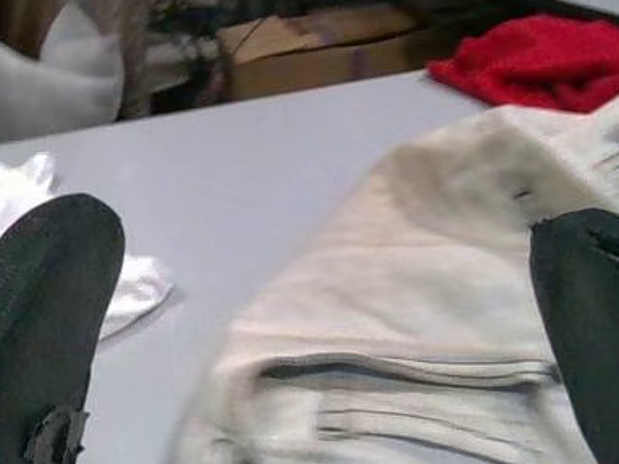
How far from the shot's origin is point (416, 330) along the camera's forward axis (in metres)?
0.28

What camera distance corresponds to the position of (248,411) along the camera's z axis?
0.807 feet

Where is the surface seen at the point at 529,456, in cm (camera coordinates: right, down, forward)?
(7.8, 7.9, 24.3)

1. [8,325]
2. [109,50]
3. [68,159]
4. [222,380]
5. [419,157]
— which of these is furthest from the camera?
[109,50]

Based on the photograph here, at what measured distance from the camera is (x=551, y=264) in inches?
3.85

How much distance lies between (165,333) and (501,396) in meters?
0.15

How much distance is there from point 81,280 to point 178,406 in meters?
0.20

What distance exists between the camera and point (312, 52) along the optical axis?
1183 mm

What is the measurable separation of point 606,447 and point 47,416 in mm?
69

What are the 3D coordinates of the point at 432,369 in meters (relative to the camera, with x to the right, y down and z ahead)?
(0.047, 0.053, 0.262)

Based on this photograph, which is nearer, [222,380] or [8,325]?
[8,325]

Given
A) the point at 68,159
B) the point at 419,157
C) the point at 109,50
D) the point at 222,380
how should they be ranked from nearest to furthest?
the point at 222,380 < the point at 419,157 < the point at 68,159 < the point at 109,50

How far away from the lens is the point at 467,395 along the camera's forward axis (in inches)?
10.36

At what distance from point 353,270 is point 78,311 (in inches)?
9.18

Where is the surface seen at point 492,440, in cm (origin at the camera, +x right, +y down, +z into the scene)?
(6.6, 7.6, 24.8)

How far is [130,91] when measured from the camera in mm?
1105

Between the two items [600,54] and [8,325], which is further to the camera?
[600,54]

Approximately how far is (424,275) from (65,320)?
0.23 meters

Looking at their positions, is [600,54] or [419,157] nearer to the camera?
[419,157]

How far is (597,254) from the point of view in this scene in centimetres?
8.6

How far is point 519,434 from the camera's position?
25.1 centimetres

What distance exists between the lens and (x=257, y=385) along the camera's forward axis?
0.26 metres

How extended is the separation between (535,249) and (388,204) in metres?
0.27
